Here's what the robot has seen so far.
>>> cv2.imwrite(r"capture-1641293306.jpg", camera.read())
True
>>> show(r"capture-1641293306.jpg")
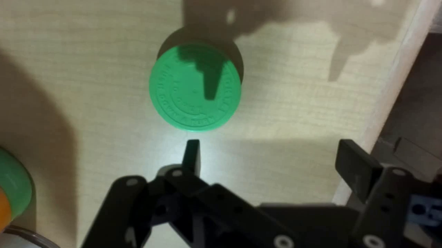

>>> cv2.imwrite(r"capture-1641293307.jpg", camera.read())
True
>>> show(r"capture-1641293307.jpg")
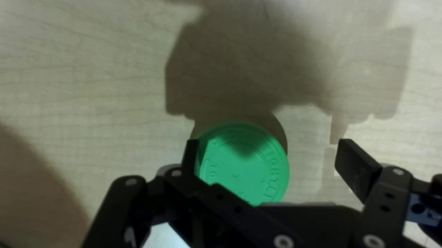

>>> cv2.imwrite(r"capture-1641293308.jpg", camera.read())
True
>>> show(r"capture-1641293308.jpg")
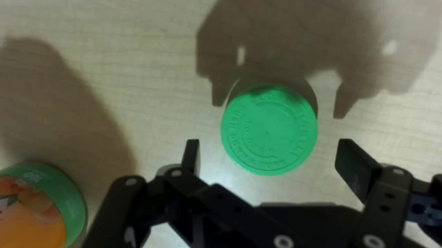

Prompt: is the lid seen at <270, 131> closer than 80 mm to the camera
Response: no

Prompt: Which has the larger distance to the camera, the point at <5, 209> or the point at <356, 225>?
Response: point at <5, 209>

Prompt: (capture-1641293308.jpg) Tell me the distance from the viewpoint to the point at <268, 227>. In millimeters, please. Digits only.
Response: 74

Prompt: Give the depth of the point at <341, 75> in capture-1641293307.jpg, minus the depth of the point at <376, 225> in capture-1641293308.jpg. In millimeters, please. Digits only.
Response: 96

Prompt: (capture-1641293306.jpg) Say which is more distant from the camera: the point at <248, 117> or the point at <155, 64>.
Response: point at <248, 117>

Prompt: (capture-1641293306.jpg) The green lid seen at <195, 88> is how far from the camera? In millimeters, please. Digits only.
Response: 194

